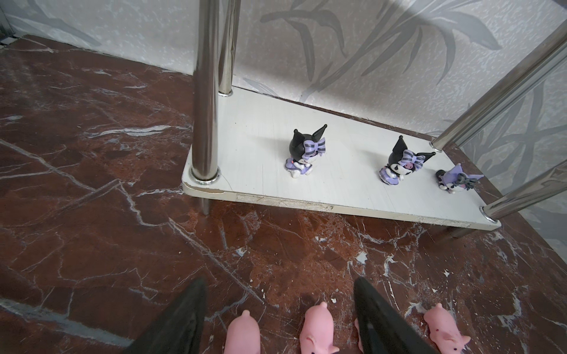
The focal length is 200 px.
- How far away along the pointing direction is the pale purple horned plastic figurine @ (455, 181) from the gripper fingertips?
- 21.5 cm.
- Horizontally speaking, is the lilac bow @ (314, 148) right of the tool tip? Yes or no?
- Yes.
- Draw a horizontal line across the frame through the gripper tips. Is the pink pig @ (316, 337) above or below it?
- Below.
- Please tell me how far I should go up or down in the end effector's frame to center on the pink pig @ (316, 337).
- Down 12.3 cm.
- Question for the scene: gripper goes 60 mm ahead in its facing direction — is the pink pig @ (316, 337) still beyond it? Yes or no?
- No.
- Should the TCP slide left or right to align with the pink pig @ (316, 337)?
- Right.
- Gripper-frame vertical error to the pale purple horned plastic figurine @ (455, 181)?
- Down 6.2 cm.
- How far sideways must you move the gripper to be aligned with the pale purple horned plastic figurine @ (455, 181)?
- Right 28.0 cm.
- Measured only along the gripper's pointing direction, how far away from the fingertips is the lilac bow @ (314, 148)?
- 14.4 cm.
